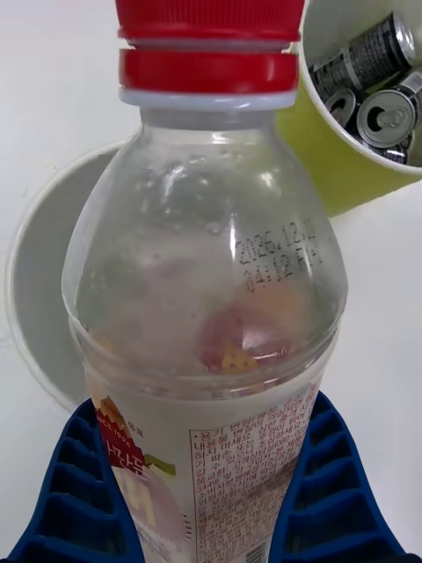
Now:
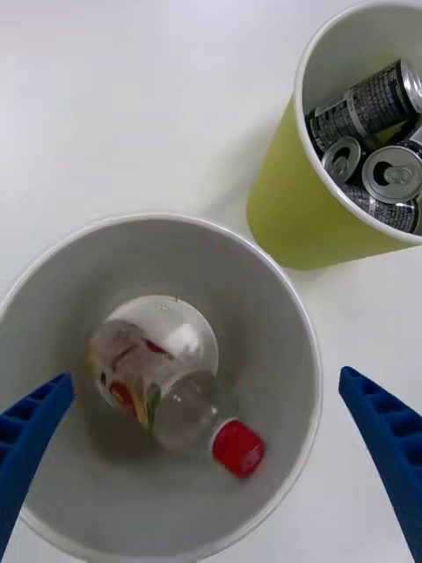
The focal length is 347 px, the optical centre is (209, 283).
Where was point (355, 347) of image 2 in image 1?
[349, 298]
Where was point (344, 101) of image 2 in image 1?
[340, 54]
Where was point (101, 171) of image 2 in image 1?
[109, 128]
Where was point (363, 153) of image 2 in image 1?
[358, 104]
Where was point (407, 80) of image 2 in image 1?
[399, 32]
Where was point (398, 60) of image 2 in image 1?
[391, 13]
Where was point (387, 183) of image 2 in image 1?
[379, 128]
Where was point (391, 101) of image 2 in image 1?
[384, 52]
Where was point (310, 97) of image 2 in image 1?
[309, 51]
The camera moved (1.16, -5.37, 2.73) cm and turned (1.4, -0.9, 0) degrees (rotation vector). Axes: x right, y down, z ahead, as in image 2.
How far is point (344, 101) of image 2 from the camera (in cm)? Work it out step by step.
In image 1: (340, 54)
Lens distortion: small
With the camera's turn undone = (340, 54) rotated by (-1.4, 0.9, 0) degrees = (344, 65)
Disparity in y = 65 − 101 = -36 px
Pixels from centre = 65 − 283 = -218 px
Depth = (focal length × move down − pixels from centre × move ahead) / disparity = (347 × (-5.37) − (-218) × 2.73) / (-36) = (-1863.39 − (-595.14)) / (-36) = -1268.25 / (-36) = 35.2 cm
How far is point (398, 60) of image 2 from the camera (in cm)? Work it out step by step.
In image 1: (391, 13)
Lens distortion: small
With the camera's turn undone = (391, 13) rotated by (-1.4, 0.9, 0) degrees = (395, 24)
Disparity in y = 24 − 60 = -36 px
Pixels from centre = 24 − 283 = -259 px
Depth = (focal length × move down − pixels from centre × move ahead) / disparity = (347 × (-5.37) − (-259) × 2.73) / (-36) = (-1863.39 − (-707.07)) / (-36) = -1156.32 / (-36) = 32.1 cm
